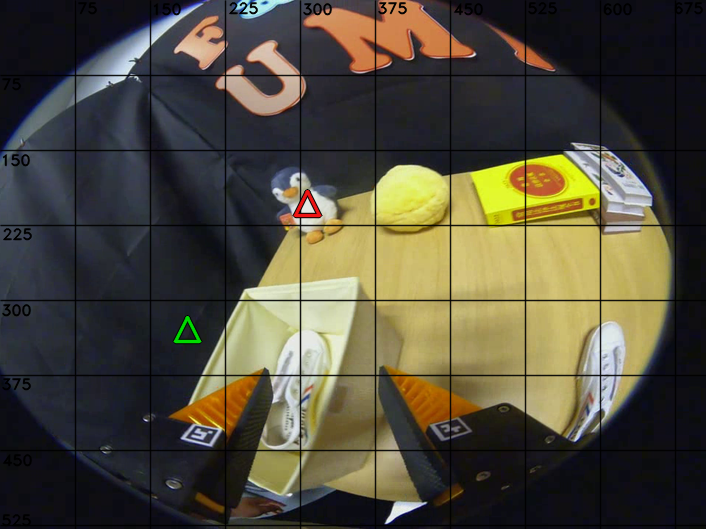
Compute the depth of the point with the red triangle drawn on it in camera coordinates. Approx. 22.0 in.
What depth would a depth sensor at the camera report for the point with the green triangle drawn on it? Approx. 27.1 in.
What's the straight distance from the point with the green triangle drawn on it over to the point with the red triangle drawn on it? Approx. 26.0 in.
